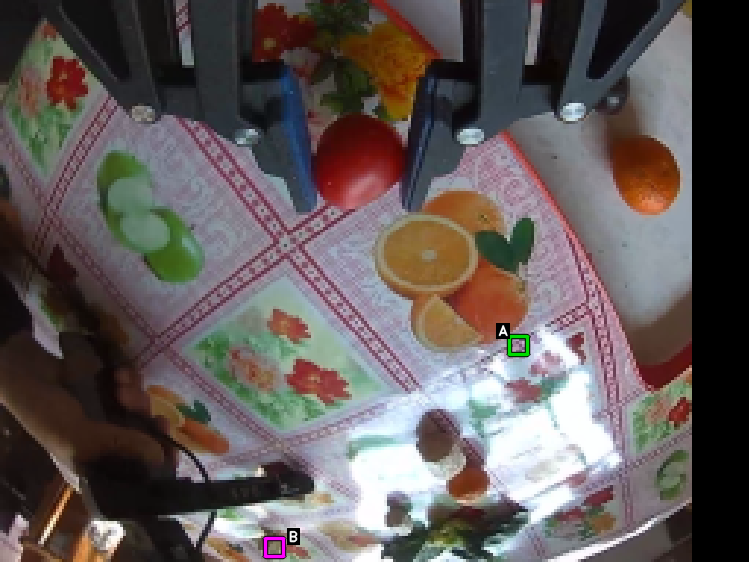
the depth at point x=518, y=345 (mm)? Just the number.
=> 181
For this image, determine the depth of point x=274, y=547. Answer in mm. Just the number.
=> 338
